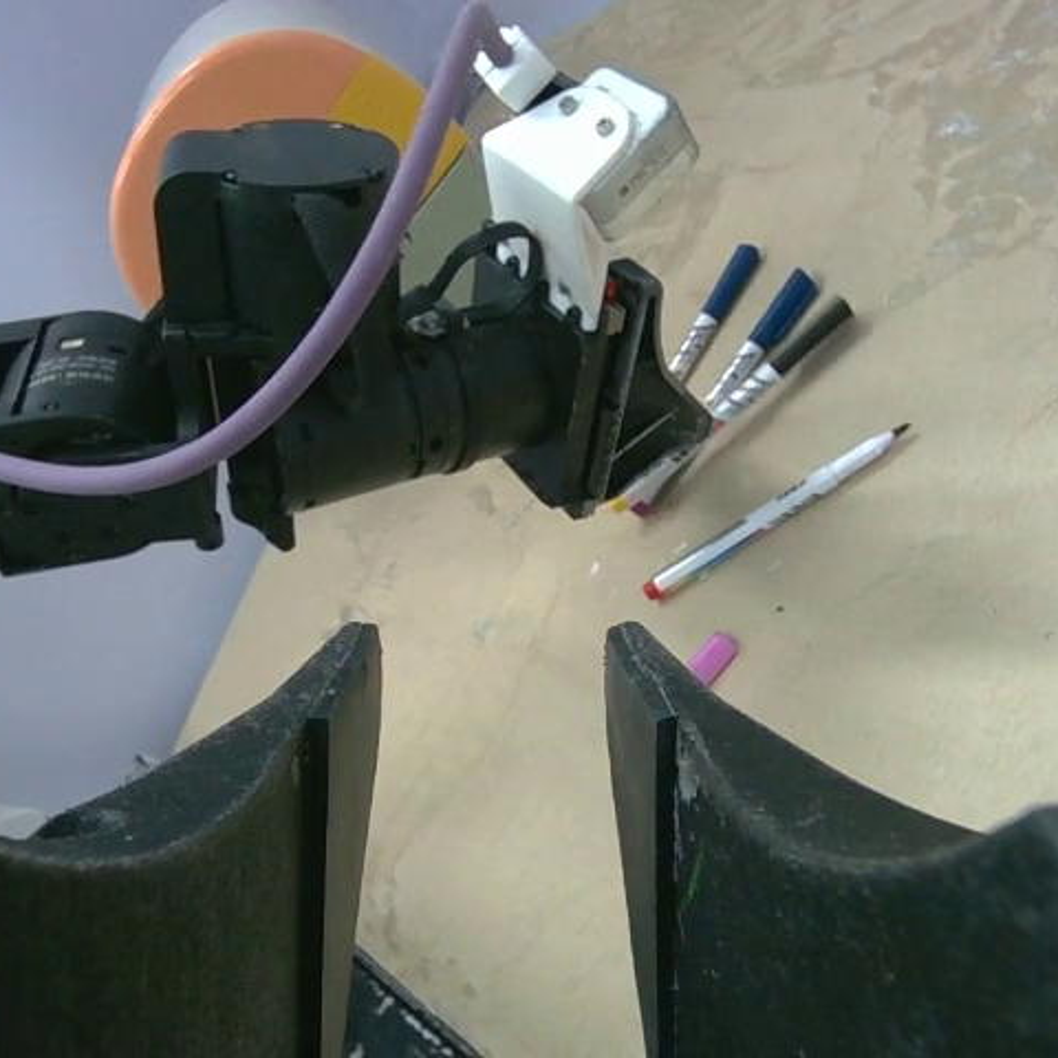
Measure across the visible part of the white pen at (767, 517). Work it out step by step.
Physical span ≈ 13.3 cm
Edges: (646, 596), (909, 426)
Span in pixels = √((909 - 646)² + (596 - 426)²) = 313 px
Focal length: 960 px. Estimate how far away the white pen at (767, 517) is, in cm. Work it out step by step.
Depth = focal length × physical span / span in pixels = 960 × 13.3 / 313 = 40.8 cm
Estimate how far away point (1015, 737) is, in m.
0.303
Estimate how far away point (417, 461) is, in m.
0.326
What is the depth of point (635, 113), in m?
0.285
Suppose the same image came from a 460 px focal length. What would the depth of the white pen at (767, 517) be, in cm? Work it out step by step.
Depth = focal length × physical span / span in pixels = 460 × 13.3 / 313 = 19.5 cm
